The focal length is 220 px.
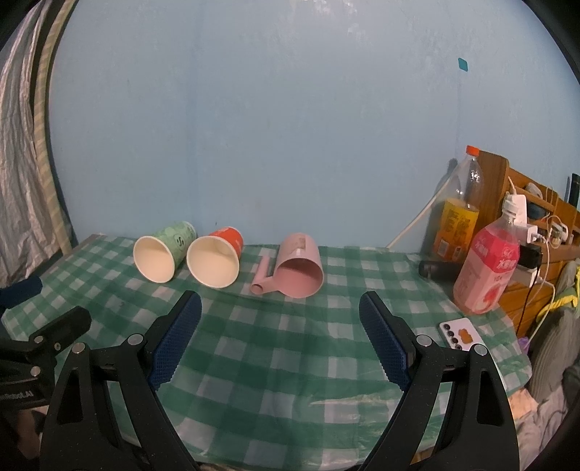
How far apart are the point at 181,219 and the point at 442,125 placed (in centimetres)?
61.0

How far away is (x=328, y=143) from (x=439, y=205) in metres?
0.290

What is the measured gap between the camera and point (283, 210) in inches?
17.61

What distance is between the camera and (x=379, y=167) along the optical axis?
1.295 ft

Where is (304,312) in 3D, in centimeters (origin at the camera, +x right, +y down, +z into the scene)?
(3.4, 11.1, 31.0)

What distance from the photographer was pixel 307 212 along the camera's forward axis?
447 mm

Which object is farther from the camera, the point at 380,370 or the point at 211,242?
the point at 211,242

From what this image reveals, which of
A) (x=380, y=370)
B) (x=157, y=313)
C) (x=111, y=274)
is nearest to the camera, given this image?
(x=380, y=370)

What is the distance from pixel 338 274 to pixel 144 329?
336 millimetres

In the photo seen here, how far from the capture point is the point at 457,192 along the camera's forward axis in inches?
15.25

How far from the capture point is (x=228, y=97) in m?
0.352

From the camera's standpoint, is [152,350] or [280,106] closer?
[152,350]

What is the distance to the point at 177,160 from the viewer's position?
41.0cm

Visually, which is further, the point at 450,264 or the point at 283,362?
the point at 450,264

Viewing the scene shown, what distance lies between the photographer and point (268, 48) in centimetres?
30.4

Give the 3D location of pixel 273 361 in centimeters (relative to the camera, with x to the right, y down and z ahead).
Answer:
(-0.8, 14.8, 23.2)

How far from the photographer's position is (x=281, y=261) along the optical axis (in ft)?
1.050

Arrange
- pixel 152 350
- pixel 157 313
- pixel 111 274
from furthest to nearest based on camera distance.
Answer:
1. pixel 111 274
2. pixel 157 313
3. pixel 152 350

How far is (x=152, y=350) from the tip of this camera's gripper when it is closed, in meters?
0.082

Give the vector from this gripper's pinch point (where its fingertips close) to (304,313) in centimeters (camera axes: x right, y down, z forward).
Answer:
(3.3, 7.6, 17.9)

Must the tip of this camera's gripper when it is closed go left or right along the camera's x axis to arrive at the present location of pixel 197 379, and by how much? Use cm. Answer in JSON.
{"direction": "left", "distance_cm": 9.4}

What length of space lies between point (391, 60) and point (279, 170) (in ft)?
1.068

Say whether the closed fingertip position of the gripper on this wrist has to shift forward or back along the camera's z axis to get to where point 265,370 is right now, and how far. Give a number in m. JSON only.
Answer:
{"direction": "forward", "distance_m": 0.091}

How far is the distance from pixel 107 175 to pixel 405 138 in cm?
68.9

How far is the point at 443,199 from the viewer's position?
1.320 ft

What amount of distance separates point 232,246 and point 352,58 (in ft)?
1.320

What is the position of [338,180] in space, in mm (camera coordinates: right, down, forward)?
(110, -105, 414)
